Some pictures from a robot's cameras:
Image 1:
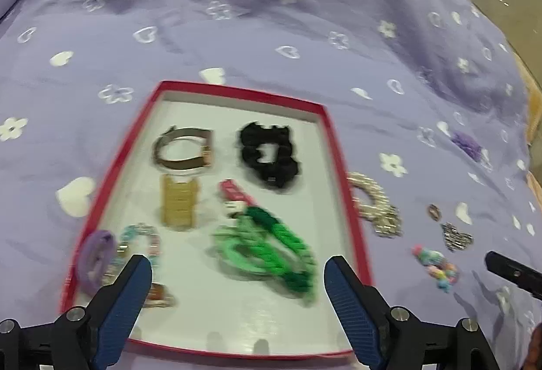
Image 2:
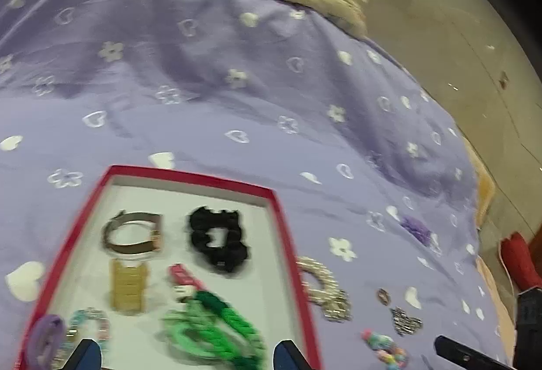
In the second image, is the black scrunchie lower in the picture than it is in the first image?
Yes.
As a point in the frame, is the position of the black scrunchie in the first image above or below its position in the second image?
Above.
